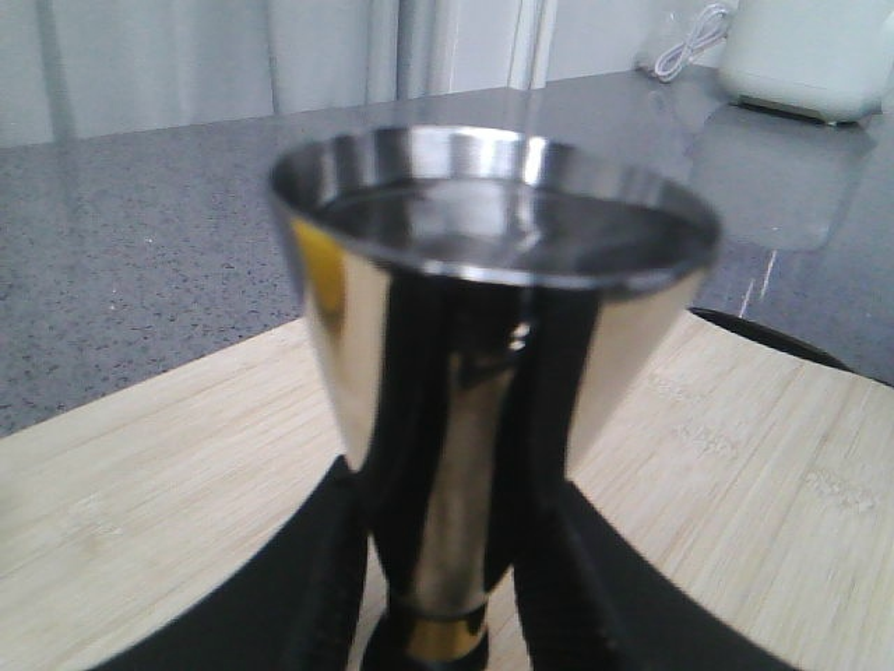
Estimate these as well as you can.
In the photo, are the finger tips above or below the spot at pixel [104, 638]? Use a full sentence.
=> In the photo, the finger tips are above the spot at pixel [104, 638].
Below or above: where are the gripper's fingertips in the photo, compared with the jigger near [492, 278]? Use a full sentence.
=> In the photo, the gripper's fingertips are below the jigger near [492, 278].
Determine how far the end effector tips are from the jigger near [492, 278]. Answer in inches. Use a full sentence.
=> The gap from the gripper tips to the jigger near [492, 278] is around 2.8 in.
